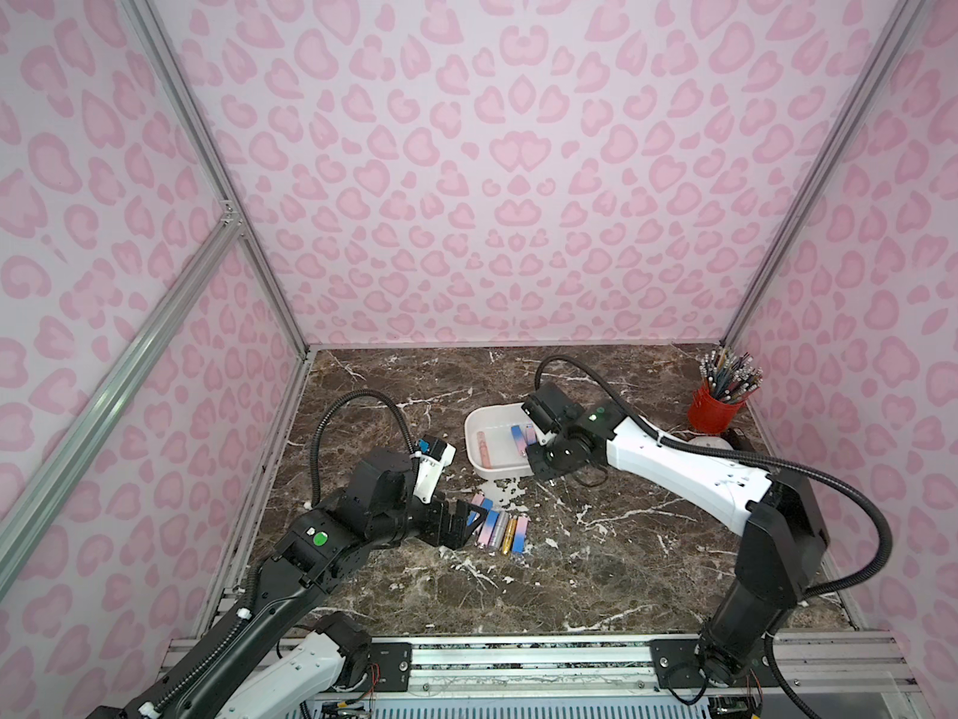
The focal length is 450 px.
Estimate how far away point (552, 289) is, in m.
1.144
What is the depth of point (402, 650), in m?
0.766
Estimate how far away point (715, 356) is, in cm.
99.3
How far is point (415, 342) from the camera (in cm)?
127.4
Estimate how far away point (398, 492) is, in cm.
55.9
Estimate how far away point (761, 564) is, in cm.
46.1
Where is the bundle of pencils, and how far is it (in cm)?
(733, 377), 92.6 cm
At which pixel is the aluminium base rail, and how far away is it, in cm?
(515, 670), 75.9 cm
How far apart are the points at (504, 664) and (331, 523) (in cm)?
45.1
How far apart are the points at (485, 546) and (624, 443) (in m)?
0.434
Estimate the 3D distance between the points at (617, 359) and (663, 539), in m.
0.492
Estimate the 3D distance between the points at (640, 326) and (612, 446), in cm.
75.5
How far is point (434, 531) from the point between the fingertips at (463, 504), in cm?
10.7
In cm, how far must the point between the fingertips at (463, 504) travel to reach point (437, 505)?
11.0
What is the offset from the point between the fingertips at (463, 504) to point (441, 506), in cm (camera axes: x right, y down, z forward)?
-2.4, -2.7, -10.7
